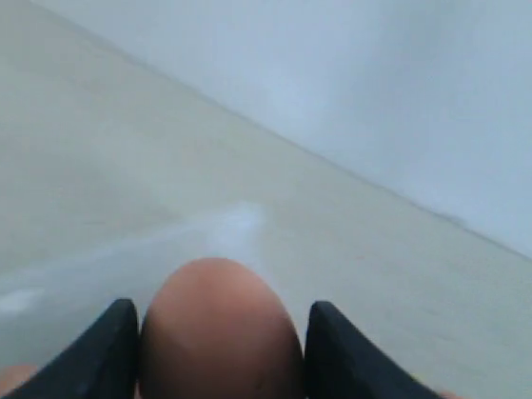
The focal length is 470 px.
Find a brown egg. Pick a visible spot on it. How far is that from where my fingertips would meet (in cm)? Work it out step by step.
Where the fingertips would meet: at (223, 333), depth ≈ 12.0 cm
Brown egg: at (222, 378), depth ≈ 9.7 cm
Forward = object depth - fingertip depth = 9.7 - 12.0 = -2.3 cm
Right of the fingertips ≈ 0.0 cm
Down from the fingertips ≈ 0.3 cm
Total distance = sqrt(forward^2 + right^2 + down^2) = sqrt((-2.3)^2 + 0.0^2 + 0.3^2) = 2.3 cm
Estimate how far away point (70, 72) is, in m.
0.567
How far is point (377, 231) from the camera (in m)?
0.478
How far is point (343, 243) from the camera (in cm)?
46.1
